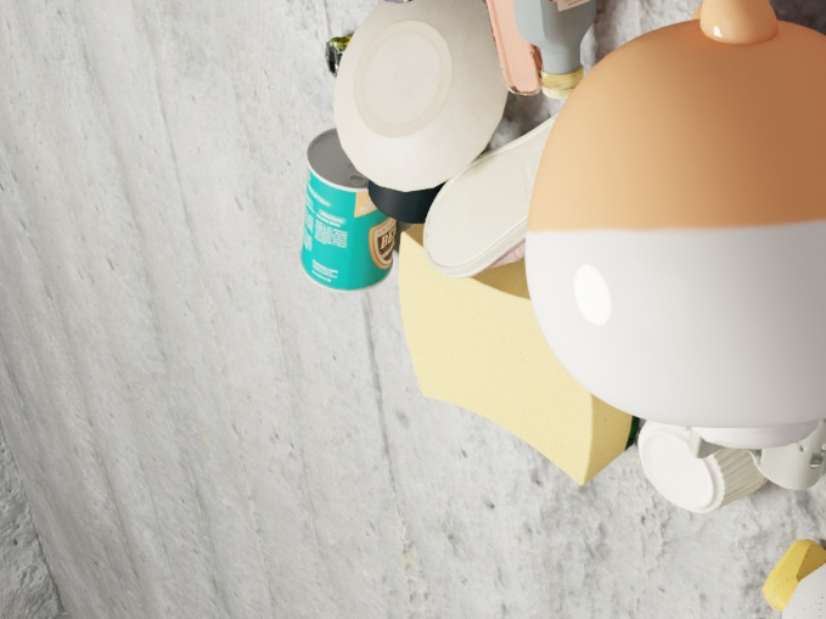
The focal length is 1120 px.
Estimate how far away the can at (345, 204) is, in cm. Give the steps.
Opposite edges: (334, 129), (325, 287)
Real span ≈ 16.4 cm
Span in the image = √((334 − 325)² + (287 − 129)²) = 158 px
Distance = focal length × real span ÷ span in the image = 1120 × 16.4 ÷ 158 = 116.3 cm
